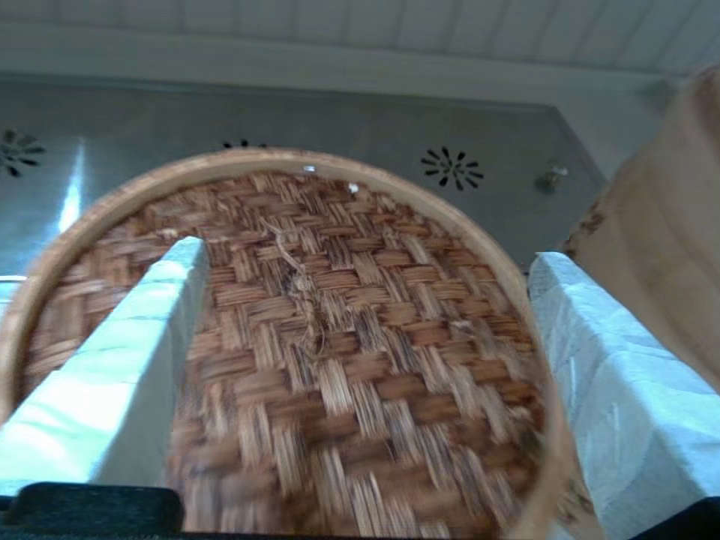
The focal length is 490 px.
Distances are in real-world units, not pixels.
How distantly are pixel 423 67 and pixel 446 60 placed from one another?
0.105 feet

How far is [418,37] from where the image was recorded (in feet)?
2.068

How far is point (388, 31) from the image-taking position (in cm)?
61.7

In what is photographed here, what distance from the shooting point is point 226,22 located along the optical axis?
1.868ft

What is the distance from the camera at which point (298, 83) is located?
24.20 inches

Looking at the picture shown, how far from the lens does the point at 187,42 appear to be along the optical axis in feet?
1.889

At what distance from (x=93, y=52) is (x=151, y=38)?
69 mm

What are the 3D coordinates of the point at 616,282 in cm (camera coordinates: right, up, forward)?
(14.0, -0.7, 27.4)

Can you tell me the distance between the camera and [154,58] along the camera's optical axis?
572 millimetres

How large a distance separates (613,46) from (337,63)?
393 millimetres

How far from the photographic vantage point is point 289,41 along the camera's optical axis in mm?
601

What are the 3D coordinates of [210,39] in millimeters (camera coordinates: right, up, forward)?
(-181, 279, 581)

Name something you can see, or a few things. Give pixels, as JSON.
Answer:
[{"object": "lid", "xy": [313, 352]}]

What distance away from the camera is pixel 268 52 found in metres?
0.602

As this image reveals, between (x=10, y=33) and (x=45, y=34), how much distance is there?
3.7cm
